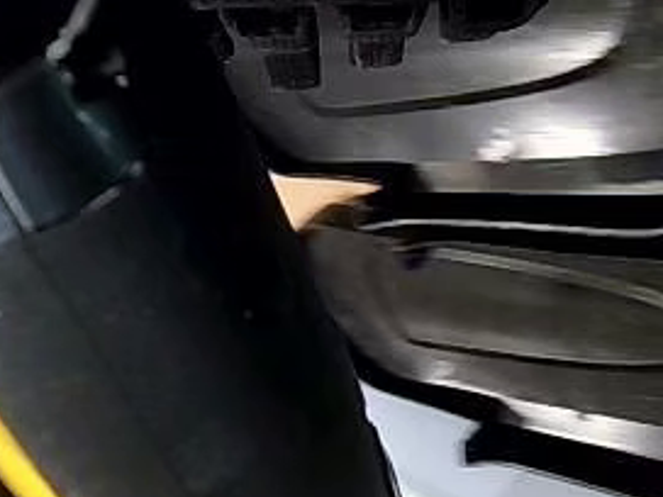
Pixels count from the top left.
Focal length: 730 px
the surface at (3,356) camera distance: 2.4in
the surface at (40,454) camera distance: 2.7in
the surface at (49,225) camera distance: 2.2in
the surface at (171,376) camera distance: 2.5in
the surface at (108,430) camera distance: 2.5in
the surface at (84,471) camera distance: 2.6in
